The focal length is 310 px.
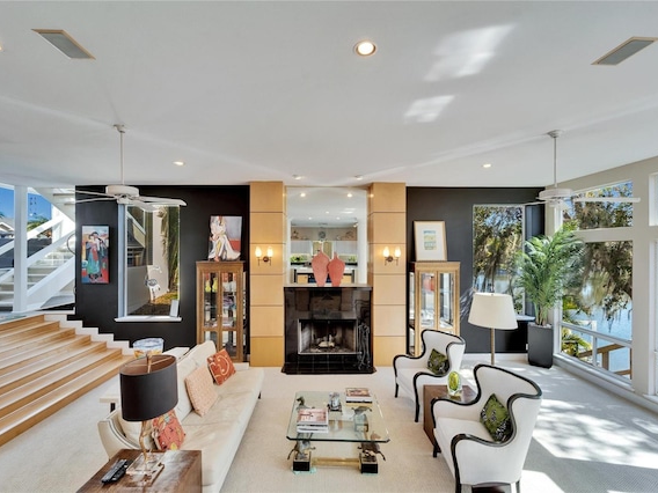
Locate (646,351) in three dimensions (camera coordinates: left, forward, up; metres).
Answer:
(-4.19, 4.04, -1.38)

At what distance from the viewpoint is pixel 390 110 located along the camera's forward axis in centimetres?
263

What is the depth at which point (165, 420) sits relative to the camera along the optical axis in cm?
243

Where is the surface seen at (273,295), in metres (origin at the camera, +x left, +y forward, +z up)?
(0.96, 5.39, -0.87)

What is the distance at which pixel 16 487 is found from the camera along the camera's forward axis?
8.36 ft

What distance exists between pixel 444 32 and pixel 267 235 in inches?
165

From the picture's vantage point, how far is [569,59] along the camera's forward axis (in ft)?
6.38

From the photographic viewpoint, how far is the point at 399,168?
4.49m

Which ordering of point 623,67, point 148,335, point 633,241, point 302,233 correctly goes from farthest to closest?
1. point 302,233
2. point 148,335
3. point 633,241
4. point 623,67

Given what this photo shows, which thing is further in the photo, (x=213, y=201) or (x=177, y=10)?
(x=213, y=201)

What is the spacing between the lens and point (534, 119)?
284 cm

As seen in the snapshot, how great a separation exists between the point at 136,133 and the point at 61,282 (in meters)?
5.75

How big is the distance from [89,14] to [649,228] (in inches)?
240

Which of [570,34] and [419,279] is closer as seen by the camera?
[570,34]

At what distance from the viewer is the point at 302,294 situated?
5488 millimetres

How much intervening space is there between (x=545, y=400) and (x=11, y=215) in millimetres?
10998

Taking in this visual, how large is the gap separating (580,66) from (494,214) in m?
4.28

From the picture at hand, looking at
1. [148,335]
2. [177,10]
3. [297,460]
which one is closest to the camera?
[177,10]

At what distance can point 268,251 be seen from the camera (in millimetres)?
5380

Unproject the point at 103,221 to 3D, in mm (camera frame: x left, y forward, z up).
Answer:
(4232, 5772, 465)

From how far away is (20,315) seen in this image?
5331 mm

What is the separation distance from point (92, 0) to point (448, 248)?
18.7 ft

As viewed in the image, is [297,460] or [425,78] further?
[297,460]
